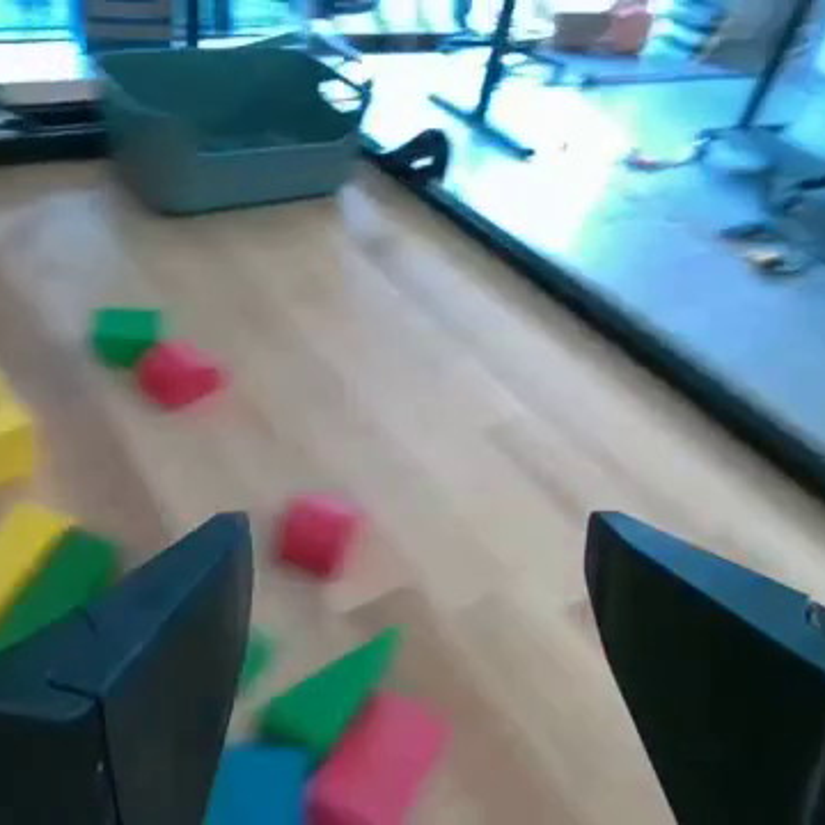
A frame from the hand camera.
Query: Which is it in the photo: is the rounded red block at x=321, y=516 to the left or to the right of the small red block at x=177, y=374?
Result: Right.
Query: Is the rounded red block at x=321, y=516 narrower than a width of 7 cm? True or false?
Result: True.
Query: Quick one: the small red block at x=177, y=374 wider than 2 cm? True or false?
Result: True.
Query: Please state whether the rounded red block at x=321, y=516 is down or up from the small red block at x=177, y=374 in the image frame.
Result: Down.
